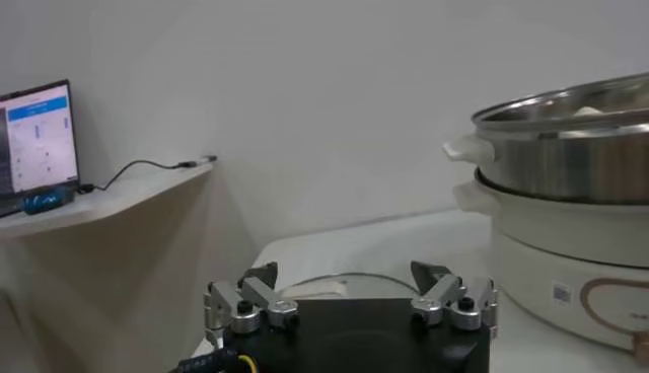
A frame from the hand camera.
Question: If you measured straight from the spot at (398, 162) to the spot at (394, 95) with a ruler, what would you get?
[a] 3.1 centimeters
[b] 6.6 centimeters
[c] 1.5 centimeters
[d] 13.9 centimeters
Answer: [d]

Question: If you measured straight from the spot at (321, 292) to the spot at (543, 142) with a ruler, what would you get?
[a] 24.4 centimeters
[b] 34.7 centimeters
Answer: [b]

Question: If you measured straight from the spot at (107, 113) to the spot at (57, 182) with a ruler, what would you get?
[a] 89.6 centimeters
[b] 196.1 centimeters
[c] 18.7 centimeters
[d] 40.9 centimeters
Answer: [c]

Question: In terms of distance from the camera, does the spot at (321, 292) exceed the spot at (107, 113)?
[a] Yes
[b] No
Answer: [b]

Question: Camera distance of the spot at (543, 142)?
[a] 56.2 centimeters
[b] 40.0 centimeters
[c] 28.5 centimeters
[d] 20.3 centimeters
Answer: [c]

Question: What's the z-distance of the spot at (57, 182) from the camera?
[a] 71.8 centimeters
[b] 263.0 centimeters
[c] 137.4 centimeters
Answer: [a]

Question: Distance of the spot at (398, 162) from camera < 100 centimeters?
[a] Yes
[b] No
Answer: [a]

Question: Estimate the extra distance from the camera to the spot at (23, 355) compared with the spot at (394, 95).
[a] 38.9 centimeters
[b] 55.2 centimeters
[c] 27.5 centimeters
Answer: [c]

